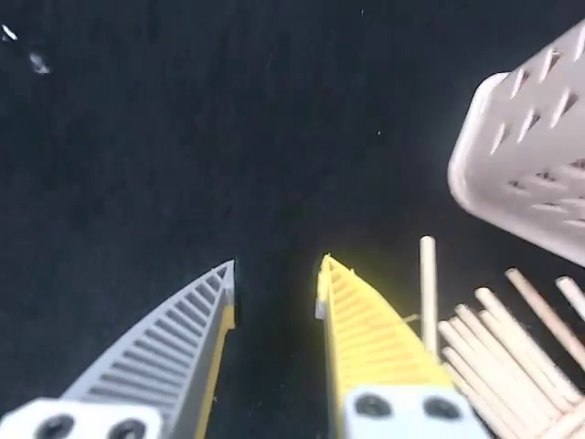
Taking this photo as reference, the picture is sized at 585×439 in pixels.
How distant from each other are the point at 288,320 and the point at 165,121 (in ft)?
0.32

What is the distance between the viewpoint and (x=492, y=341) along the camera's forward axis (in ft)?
0.59

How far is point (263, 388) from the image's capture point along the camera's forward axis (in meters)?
0.17

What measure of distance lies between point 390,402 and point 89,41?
181mm

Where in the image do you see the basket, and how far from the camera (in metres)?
[530, 175], 0.138 metres

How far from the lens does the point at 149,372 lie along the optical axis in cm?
8.4

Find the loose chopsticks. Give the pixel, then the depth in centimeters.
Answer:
(494,347), 17.8 centimeters

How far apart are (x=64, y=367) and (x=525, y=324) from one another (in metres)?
0.19

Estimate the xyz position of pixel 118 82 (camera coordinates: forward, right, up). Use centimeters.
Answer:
(17.8, -7.0, 5.6)

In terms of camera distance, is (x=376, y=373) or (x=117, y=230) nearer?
(x=376, y=373)

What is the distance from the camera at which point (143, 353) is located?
0.291 ft

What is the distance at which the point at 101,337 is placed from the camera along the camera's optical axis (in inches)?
6.41

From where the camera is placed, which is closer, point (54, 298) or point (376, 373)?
point (376, 373)

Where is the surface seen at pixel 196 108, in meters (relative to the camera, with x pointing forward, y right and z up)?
(0.179, -0.037, 0.046)

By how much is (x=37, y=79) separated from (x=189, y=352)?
14.5 cm

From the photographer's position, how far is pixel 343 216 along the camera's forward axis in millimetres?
180

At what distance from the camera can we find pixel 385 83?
190mm

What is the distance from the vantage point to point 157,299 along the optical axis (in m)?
0.17

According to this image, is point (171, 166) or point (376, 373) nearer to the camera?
point (376, 373)
